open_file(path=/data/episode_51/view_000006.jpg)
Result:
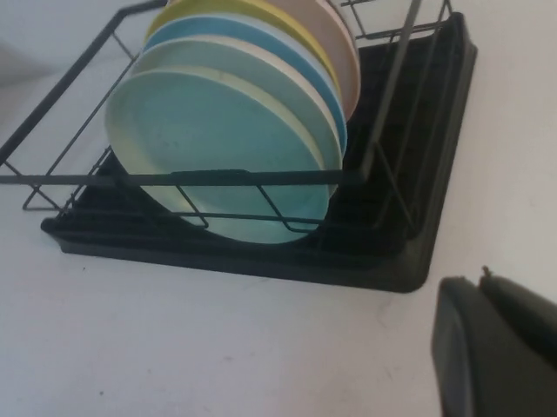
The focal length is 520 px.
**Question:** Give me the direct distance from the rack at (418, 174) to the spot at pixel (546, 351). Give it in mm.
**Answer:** 347 mm.

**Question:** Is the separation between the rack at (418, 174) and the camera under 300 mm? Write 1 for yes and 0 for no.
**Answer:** 0

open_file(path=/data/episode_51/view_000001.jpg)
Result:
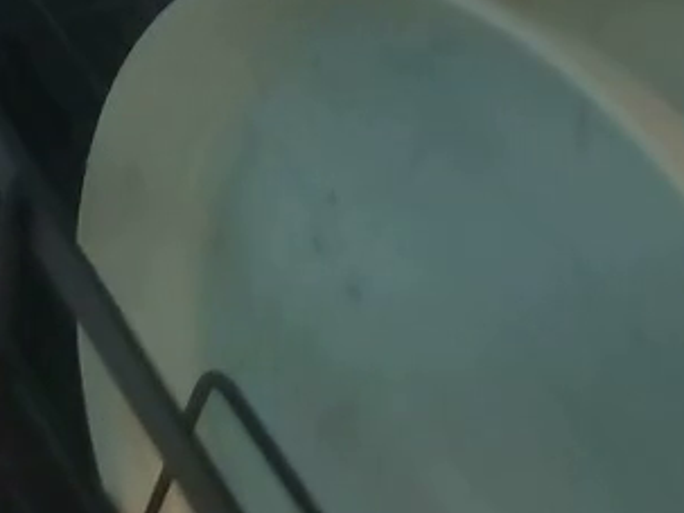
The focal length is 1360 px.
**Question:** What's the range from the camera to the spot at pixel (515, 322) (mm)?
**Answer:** 196 mm.

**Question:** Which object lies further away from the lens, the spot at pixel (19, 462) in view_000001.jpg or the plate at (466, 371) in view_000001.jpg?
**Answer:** The spot at pixel (19, 462) in view_000001.jpg.

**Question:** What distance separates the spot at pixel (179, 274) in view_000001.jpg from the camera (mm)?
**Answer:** 250 mm.

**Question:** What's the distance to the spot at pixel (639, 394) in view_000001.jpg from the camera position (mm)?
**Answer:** 179 mm.

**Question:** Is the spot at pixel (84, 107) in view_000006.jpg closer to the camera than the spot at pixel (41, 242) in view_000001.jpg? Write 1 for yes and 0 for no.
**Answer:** 0

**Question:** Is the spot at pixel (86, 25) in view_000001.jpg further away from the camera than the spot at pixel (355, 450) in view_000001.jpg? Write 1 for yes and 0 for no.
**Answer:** 1

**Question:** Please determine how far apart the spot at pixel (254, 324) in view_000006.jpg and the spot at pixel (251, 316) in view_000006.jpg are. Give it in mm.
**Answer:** 9 mm.

